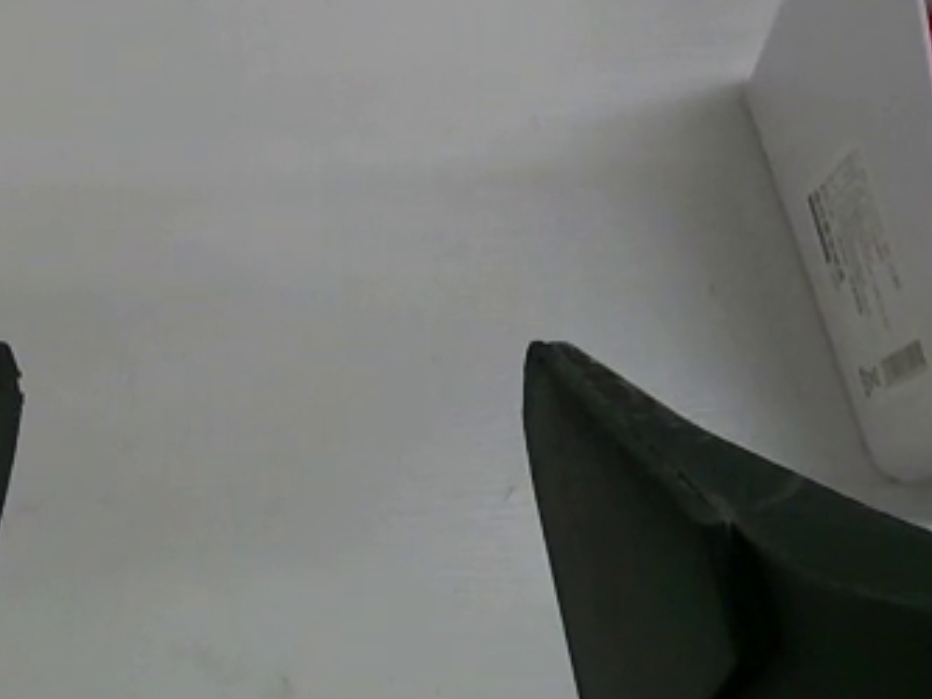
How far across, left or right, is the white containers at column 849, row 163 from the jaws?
From here, 15.5 centimetres to the right.
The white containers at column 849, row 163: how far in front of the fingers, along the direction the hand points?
About 12.3 centimetres.
